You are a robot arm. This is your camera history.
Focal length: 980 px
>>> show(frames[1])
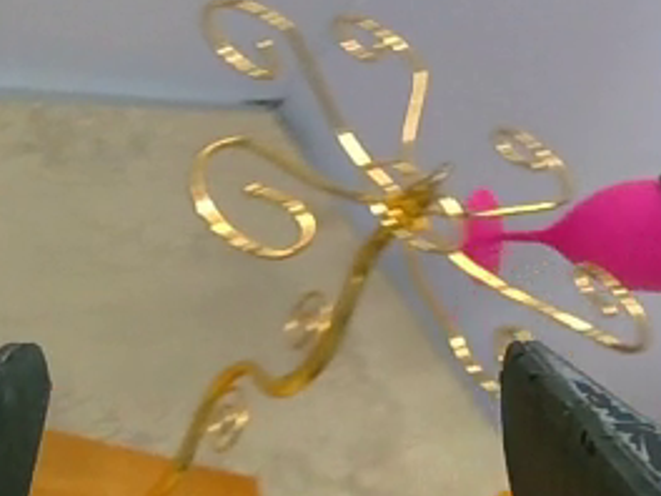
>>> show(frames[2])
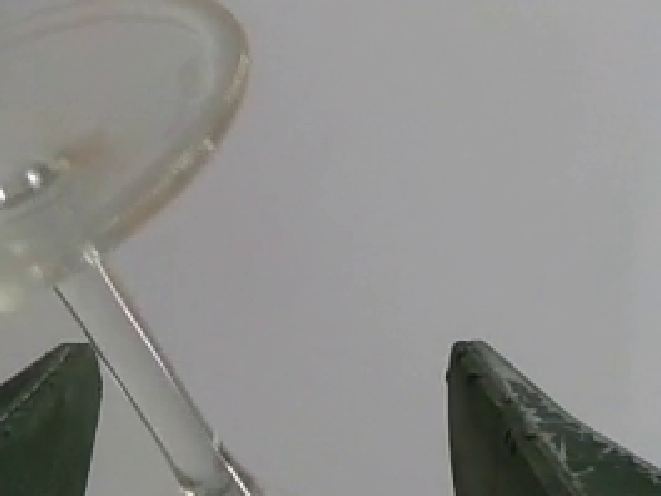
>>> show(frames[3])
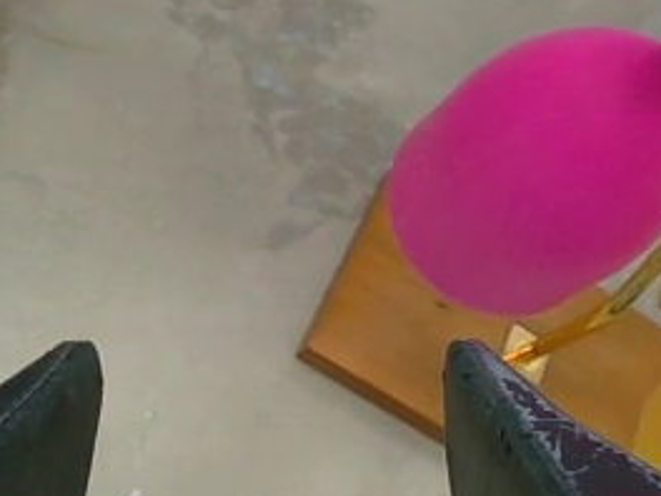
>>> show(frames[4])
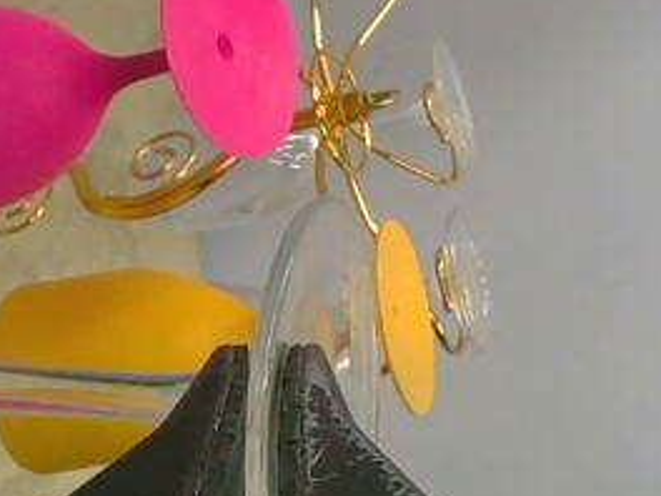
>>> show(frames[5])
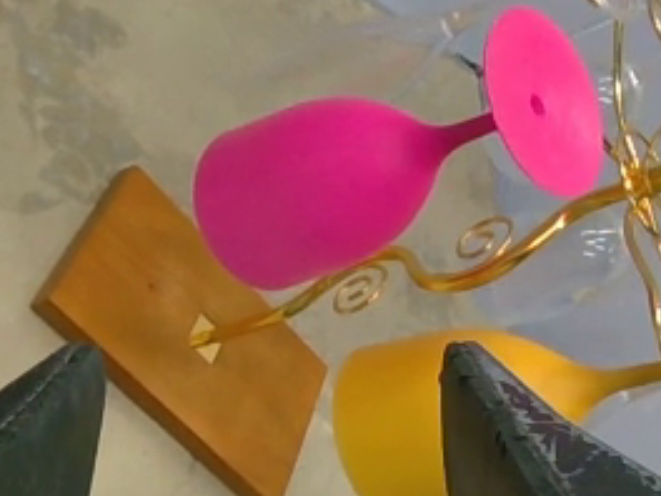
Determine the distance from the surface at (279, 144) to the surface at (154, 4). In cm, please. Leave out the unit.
33.8
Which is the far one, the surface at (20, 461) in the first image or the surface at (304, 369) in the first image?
surface at (304, 369) in the first image
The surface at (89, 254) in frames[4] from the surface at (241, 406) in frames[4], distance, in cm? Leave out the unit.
68.5
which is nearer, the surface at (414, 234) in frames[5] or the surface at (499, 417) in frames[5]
surface at (499, 417) in frames[5]
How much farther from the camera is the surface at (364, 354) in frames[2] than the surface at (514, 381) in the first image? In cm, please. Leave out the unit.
50.4
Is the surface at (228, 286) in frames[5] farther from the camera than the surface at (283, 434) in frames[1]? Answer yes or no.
no
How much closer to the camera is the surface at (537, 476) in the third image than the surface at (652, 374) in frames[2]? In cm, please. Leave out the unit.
58.2
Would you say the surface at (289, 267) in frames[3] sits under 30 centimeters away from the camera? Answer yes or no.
no
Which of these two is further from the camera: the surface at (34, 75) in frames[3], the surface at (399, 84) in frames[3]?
surface at (399, 84) in frames[3]
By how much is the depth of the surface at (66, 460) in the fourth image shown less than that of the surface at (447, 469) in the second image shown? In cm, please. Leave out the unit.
26.6
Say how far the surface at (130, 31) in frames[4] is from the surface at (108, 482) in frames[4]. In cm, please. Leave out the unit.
85.7
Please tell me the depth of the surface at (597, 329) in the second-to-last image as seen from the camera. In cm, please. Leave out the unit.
85.1
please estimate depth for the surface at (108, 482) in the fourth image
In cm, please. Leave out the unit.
9.2
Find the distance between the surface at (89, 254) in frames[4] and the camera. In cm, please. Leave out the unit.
77.7
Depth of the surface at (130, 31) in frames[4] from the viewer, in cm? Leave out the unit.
90.2
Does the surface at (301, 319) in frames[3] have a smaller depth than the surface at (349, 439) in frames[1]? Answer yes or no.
yes
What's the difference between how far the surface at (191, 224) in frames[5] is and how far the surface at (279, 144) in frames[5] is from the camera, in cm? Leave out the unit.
22.8
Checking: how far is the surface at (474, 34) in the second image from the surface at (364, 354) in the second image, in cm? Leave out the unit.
22.6
